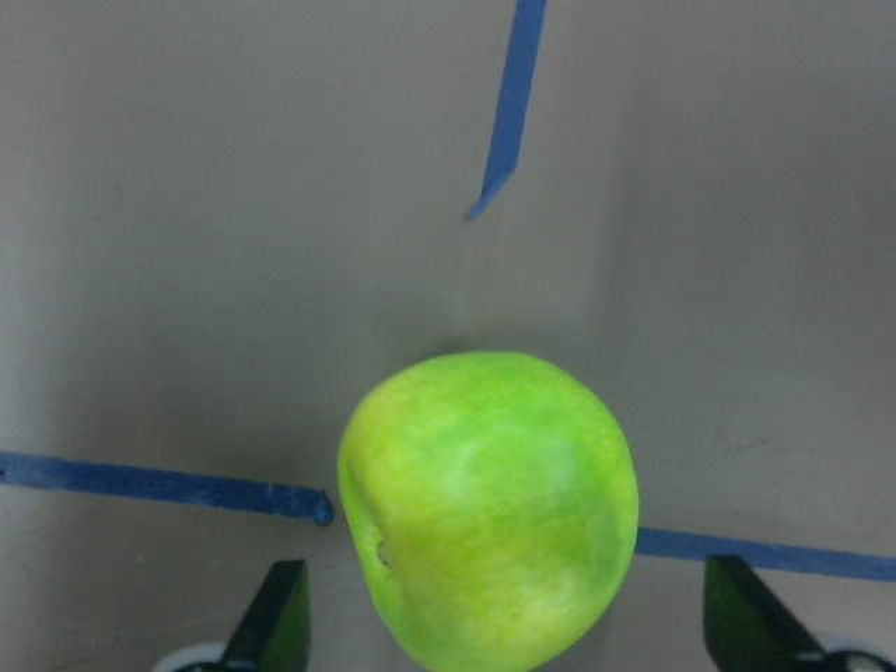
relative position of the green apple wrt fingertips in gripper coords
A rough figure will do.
Left: 0 cm, then up: 2 cm, then back: 1 cm

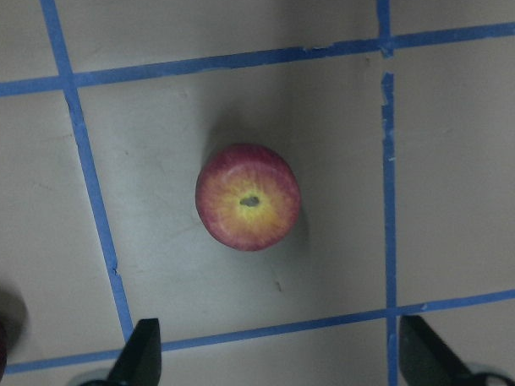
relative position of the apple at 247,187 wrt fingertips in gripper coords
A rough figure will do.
Left: 1 cm, then up: 4 cm, then forward: 10 cm

